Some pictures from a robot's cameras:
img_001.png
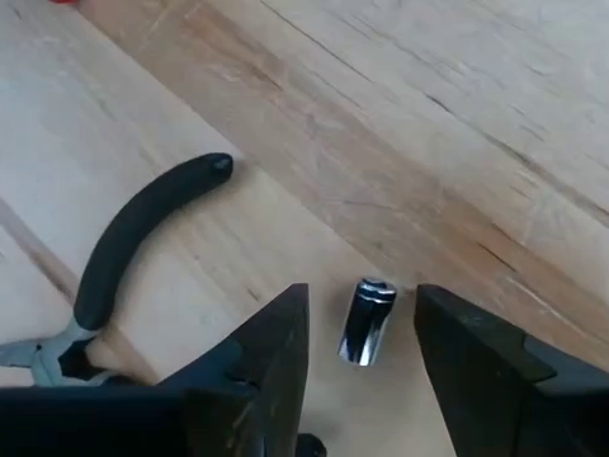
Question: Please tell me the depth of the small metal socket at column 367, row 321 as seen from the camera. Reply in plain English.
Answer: The small metal socket at column 367, row 321 is at a depth of 108 mm.

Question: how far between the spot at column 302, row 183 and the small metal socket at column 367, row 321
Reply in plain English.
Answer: The segment joining the spot at column 302, row 183 and the small metal socket at column 367, row 321 has a length of 43 mm.

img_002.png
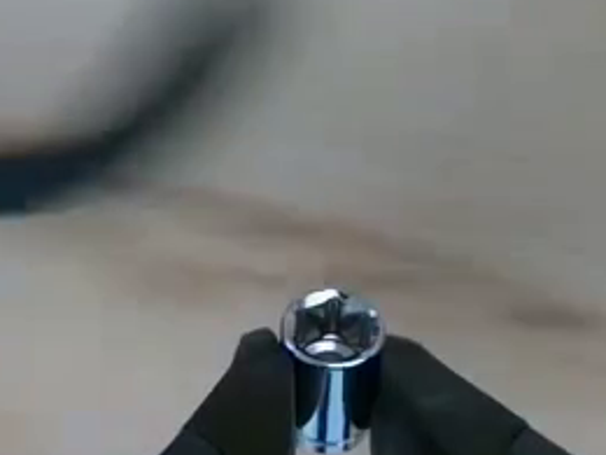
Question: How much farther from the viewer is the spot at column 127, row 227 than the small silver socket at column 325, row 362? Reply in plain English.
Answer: The front-to-back separation from the small silver socket at column 325, row 362 back to the spot at column 127, row 227 is 53 mm.

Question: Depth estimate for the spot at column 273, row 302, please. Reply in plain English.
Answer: From where the picture was taken, the spot at column 273, row 302 is about 137 mm away.

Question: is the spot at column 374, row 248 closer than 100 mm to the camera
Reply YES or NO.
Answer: NO.

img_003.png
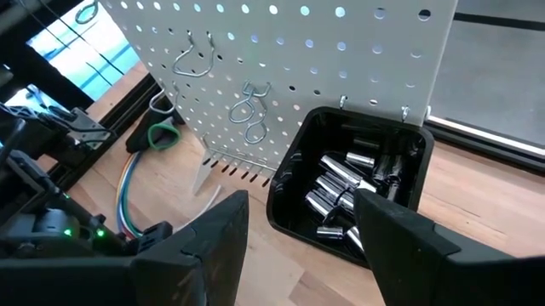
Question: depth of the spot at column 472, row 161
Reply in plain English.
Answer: Judging by eye, the spot at column 472, row 161 is 403 mm from the camera.

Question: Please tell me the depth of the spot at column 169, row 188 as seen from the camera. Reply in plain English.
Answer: From where the picture was taken, the spot at column 169, row 188 is about 524 mm away.

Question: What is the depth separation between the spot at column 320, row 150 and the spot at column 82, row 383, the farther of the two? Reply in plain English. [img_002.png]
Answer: Seen from the camera, the spot at column 82, row 383 lies further off than the spot at column 320, row 150 by about 41 mm.

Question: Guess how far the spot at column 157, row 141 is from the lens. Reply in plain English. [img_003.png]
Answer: The spot at column 157, row 141 has a depth from the camera of 573 mm.

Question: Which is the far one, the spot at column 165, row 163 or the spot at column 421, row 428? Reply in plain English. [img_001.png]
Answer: Looking at the spot at column 165, row 163 and the spot at column 421, row 428, the one further back is the spot at column 165, row 163.

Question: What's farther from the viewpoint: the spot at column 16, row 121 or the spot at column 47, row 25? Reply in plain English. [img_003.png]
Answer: Of the spot at column 16, row 121 and the spot at column 47, row 25, the one with the larger depth is the spot at column 47, row 25.

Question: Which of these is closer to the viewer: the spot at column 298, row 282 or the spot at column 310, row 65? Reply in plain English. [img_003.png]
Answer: Of the spot at column 310, row 65 and the spot at column 298, row 282, the one nearer the lens is the spot at column 310, row 65.

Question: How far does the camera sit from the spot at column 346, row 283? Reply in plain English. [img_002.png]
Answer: The spot at column 346, row 283 lies at roughly 131 mm from the camera.

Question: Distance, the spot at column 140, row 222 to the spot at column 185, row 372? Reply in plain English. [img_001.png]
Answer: Between the spot at column 140, row 222 and the spot at column 185, row 372, the distance is 79 mm.

